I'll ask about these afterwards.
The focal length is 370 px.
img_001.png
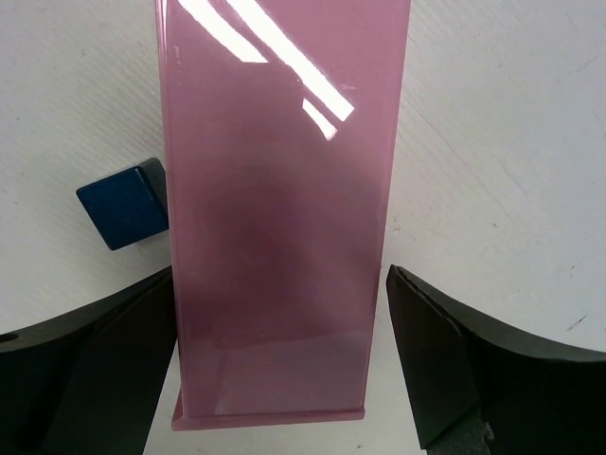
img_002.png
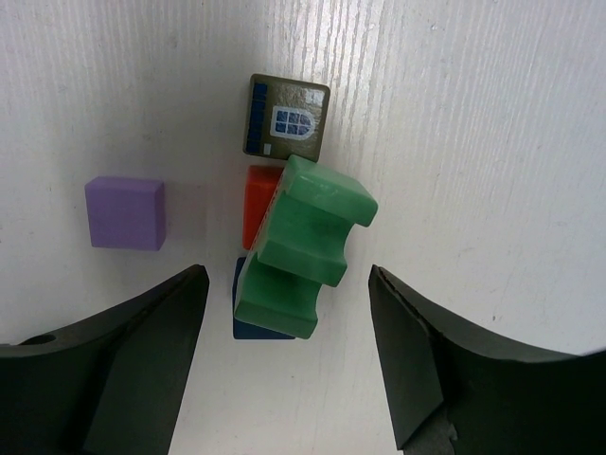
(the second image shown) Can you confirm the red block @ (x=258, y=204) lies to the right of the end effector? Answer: No.
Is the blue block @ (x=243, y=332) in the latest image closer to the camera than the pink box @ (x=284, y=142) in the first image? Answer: No.
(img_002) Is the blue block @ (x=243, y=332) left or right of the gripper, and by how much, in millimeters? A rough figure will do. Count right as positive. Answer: -21
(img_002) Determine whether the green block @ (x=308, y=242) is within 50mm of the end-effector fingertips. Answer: Yes.
